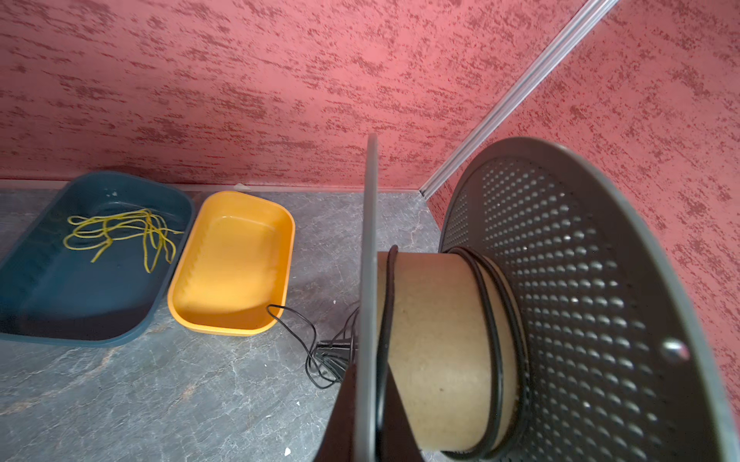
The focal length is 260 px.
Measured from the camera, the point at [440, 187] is 93.9cm away.
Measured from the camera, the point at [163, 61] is 36.0cm away.
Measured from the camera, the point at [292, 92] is 46.6cm away.
